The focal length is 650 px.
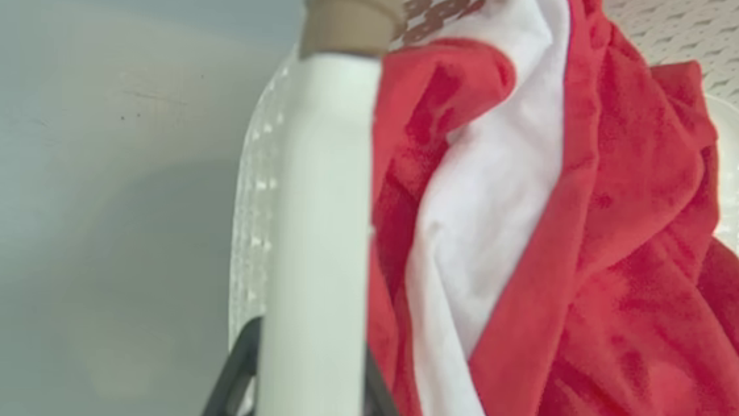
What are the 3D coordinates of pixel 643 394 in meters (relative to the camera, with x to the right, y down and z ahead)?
(0.073, 0.050, 0.173)

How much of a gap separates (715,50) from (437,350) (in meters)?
0.145

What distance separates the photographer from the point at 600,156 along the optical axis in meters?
0.193

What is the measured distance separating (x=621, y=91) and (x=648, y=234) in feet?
0.136

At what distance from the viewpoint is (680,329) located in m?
0.182

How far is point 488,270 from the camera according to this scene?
6.88 inches

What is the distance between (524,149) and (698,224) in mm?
55

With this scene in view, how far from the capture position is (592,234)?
18.1 cm

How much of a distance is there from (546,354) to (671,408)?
0.040 meters

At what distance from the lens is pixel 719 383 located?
177mm

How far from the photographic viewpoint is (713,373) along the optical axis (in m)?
0.178

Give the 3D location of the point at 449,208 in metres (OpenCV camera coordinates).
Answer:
(0.021, 0.001, 0.174)

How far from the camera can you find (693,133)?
19.5 cm

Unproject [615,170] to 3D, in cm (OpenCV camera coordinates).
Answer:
(6.9, -1.0, 19.2)

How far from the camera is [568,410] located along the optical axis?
17.0 cm

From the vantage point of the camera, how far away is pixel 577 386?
0.574ft

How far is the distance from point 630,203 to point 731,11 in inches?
3.05
